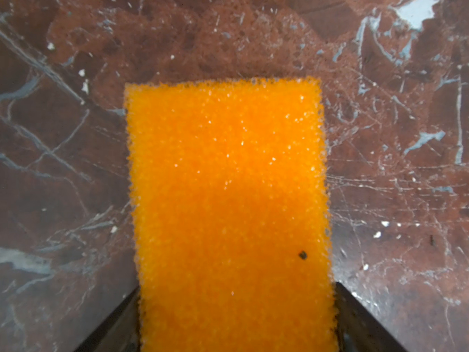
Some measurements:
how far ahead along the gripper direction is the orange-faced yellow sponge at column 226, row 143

The remaining forward travel before the fingers are even with the orange-faced yellow sponge at column 226, row 143 is 0.8 inches.

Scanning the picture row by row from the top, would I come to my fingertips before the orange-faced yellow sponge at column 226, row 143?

No.

